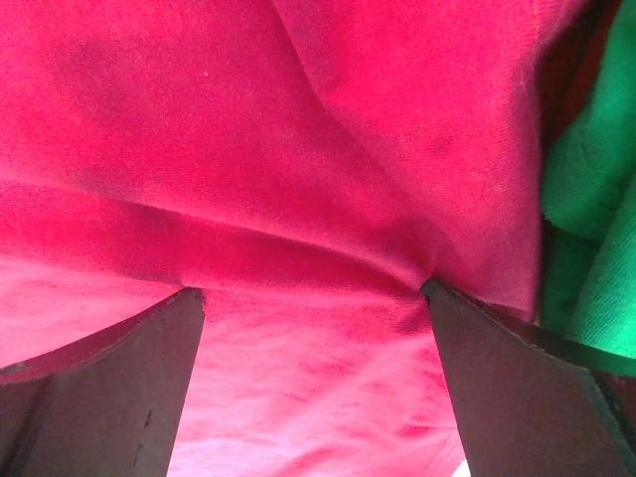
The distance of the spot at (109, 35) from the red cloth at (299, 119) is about 2 inches.
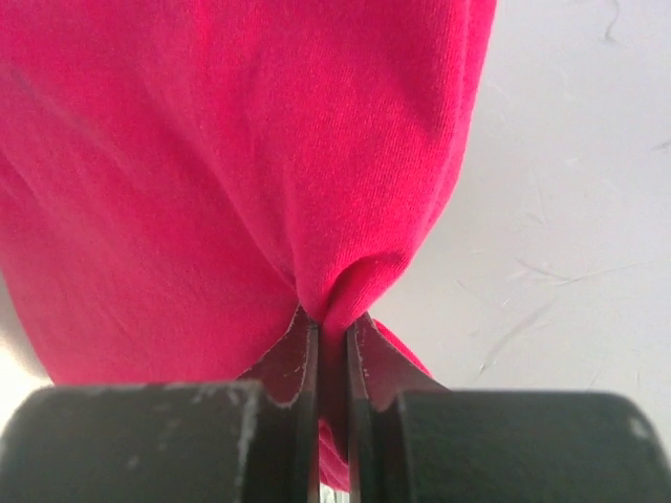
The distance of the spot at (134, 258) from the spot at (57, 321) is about 3 inches.
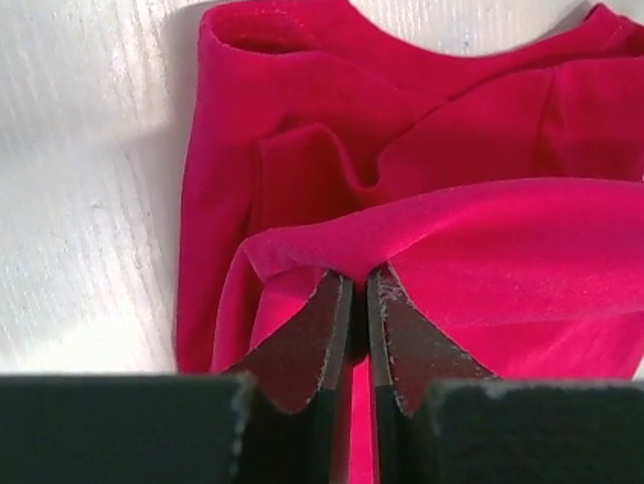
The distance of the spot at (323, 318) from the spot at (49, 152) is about 5 inches.
